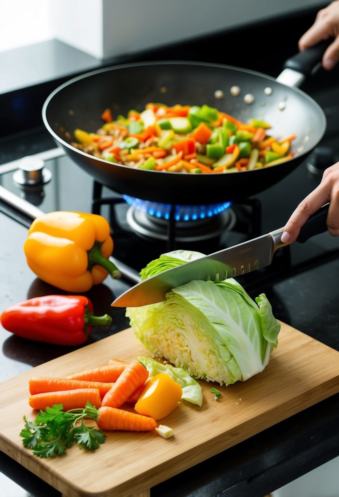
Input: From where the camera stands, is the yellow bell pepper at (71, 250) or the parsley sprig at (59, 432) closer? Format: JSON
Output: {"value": "parsley sprig"}
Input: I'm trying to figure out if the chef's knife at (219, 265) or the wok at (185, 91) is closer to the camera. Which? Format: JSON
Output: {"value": "chef's knife"}
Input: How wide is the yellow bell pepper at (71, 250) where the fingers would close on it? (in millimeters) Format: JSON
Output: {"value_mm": 86}
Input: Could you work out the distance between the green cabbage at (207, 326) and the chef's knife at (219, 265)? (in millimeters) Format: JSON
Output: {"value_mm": 73}
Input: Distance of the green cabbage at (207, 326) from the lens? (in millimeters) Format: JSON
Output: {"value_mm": 983}
